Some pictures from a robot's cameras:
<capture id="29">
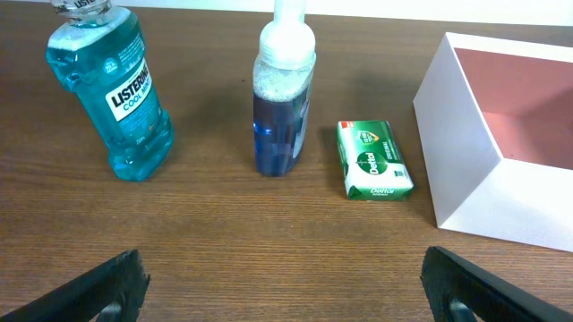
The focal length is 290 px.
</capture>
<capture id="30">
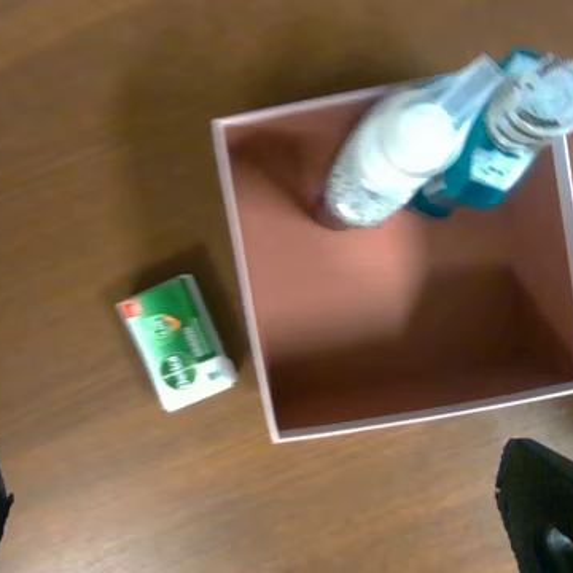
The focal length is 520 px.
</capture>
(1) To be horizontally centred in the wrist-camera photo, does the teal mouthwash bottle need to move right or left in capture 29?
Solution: right
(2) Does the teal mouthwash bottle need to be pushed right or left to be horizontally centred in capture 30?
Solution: left
